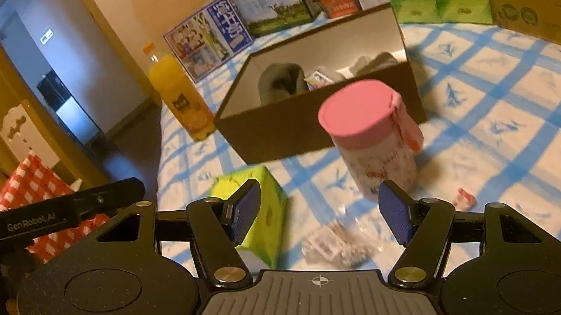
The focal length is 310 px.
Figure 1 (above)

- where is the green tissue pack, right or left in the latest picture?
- right
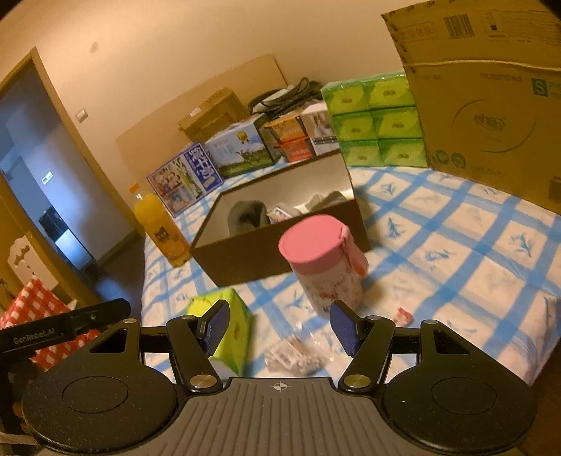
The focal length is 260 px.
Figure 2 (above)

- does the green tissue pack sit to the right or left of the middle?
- right
